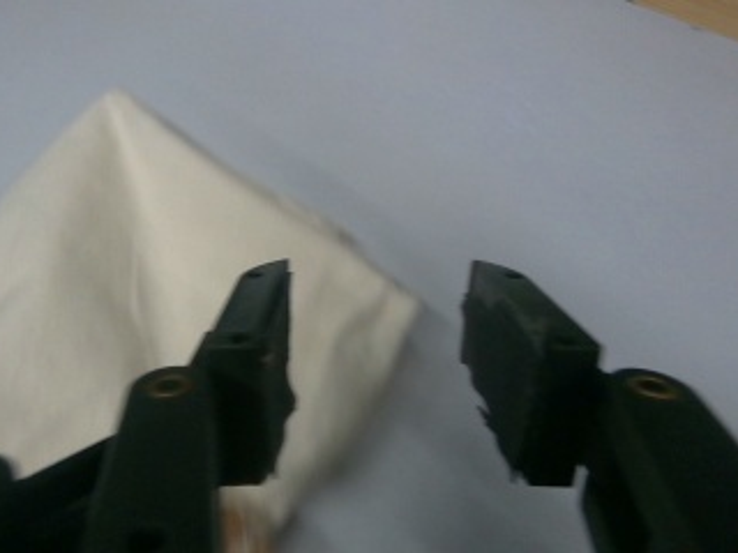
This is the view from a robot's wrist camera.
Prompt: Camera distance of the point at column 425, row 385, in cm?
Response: Approximately 16.1 centimetres

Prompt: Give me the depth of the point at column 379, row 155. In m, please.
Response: Approximately 0.200 metres

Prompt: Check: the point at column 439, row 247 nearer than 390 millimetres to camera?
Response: Yep

